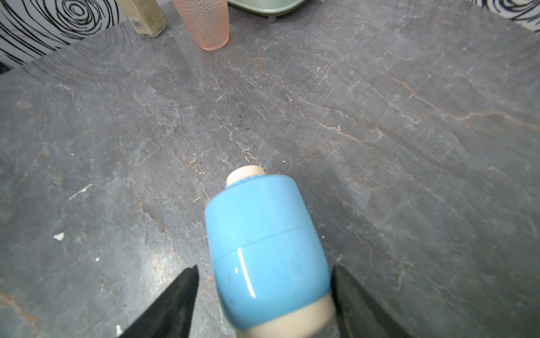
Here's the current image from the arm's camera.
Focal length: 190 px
jaw tip to the small bottle at pixel (267, 254) distance = 0.02m.
